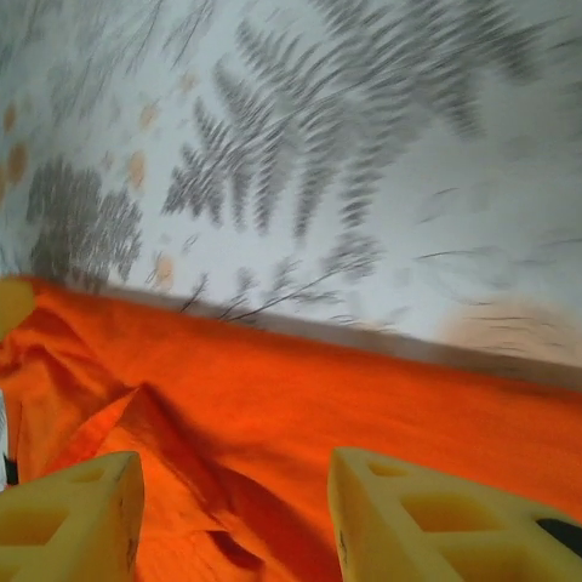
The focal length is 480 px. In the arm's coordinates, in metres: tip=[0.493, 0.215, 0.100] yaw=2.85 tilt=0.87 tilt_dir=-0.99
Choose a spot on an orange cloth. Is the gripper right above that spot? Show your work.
Orange cloth: pixel (233, 412)
Going straight down, the gripper lands at: (391, 416)
Error right in the image ≈ -0.065 m
Error up in the image ≈ -0.005 m
Image right, in the arm's axes = (cos(yaw), sin(yaw)) = (cos(2.85), sin(2.85)) = (-0.958, 0.287)
Image up, in the arm's axes = (-sin(yaw), cos(yaw)) = (-0.287, -0.958)
Move = error right × image right + error up × image up = -0.065 × (-0.958, 0.287) + (-0.005) × (-0.287, -0.958) = (0.064, -0.014) m
New position = tip + move = (0.493, 0.215) + (0.064, -0.014) = (0.557, 0.201) m
Length of the move = √(0.064² + (-0.014)²) = 0.066 m
Lined up (within 0.02 m)? 0.066 ≥ 0.02, so no
